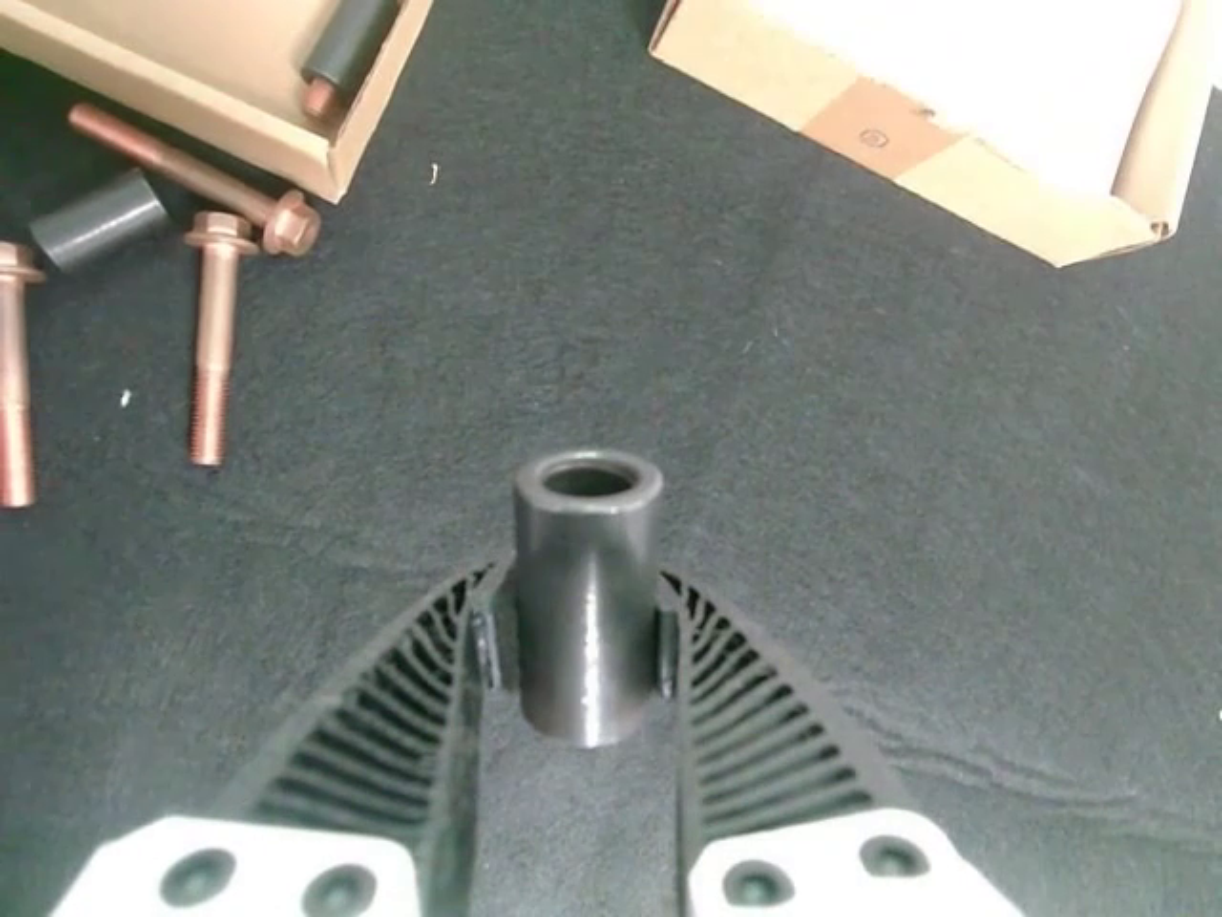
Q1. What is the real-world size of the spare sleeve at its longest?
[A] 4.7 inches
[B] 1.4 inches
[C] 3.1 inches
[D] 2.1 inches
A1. B

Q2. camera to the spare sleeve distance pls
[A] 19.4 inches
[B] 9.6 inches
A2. B

